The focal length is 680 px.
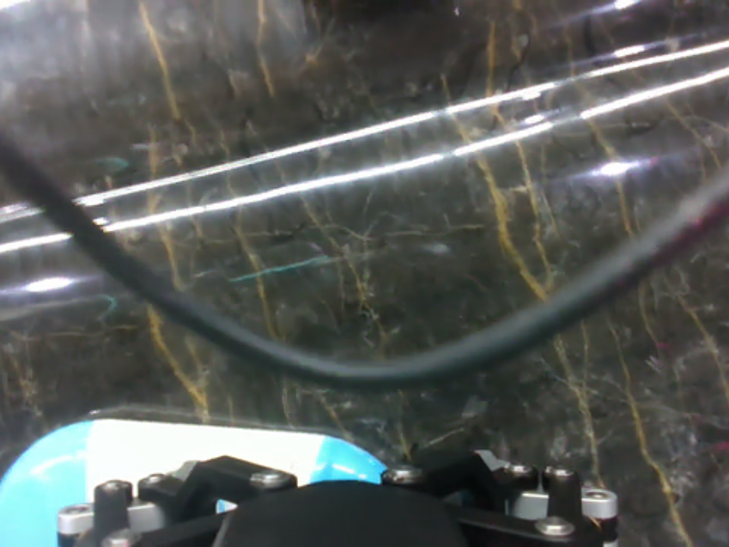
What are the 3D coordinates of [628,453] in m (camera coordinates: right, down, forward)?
(0.101, 0.069, 0.268)

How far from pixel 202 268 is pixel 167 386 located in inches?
1.98

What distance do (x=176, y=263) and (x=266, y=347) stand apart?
0.050m

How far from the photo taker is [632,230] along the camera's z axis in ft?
0.873

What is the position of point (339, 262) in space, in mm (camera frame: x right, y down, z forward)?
(-10, -5, 273)

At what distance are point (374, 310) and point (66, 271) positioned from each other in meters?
0.128

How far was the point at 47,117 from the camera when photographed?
0.929 feet

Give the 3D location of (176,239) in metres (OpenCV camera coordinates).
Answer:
(-0.076, -0.014, 0.278)

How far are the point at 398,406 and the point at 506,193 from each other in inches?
3.71

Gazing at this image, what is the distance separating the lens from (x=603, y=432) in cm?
26.9

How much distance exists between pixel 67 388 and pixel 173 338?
0.049 m

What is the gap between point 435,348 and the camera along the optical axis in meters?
0.272

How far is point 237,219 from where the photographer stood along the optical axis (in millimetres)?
276

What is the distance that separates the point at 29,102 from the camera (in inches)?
11.17

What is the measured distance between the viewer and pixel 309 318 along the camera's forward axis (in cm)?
27.5

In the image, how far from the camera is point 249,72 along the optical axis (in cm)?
28.0

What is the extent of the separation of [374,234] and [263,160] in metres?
0.055

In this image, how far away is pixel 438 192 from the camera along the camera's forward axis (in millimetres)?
271
